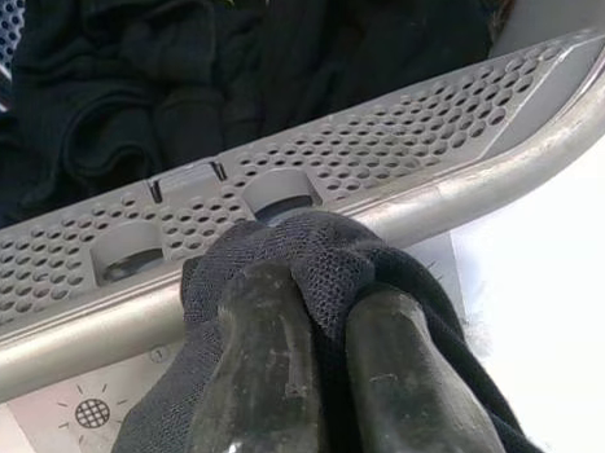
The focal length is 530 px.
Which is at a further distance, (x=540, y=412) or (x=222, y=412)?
(x=540, y=412)

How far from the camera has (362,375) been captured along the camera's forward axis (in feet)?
0.217

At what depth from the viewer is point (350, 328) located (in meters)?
0.076

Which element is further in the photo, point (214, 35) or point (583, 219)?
point (214, 35)

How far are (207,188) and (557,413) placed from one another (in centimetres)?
14.0

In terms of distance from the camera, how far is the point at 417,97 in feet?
0.648

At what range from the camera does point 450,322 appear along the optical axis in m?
0.103

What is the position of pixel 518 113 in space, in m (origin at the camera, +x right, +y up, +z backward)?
(0.073, 0.038, -0.180)

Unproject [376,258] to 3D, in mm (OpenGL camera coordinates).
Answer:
(13, -6, -92)

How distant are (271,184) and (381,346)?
0.411ft

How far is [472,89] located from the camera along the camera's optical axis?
195mm

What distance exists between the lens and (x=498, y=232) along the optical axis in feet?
0.564

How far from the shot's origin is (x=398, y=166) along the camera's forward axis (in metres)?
0.172

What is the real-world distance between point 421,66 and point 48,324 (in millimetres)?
186

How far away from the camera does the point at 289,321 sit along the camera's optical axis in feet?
0.234

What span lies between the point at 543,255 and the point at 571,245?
1.0cm

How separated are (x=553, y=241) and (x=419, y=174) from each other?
55 millimetres

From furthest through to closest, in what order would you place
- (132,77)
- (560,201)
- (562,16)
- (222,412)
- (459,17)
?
(132,77), (459,17), (562,16), (560,201), (222,412)

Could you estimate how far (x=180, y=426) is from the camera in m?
0.082

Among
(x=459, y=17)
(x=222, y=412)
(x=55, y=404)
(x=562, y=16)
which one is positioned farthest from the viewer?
(x=459, y=17)

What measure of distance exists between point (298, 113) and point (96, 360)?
0.520ft

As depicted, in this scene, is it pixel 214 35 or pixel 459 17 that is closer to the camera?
pixel 459 17

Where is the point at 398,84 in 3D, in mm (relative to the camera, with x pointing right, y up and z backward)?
(43, 63, -235)
